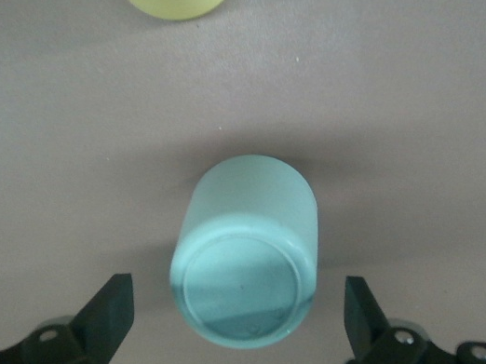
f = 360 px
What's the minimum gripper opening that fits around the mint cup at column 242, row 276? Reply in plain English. Roughly 5.4 cm.
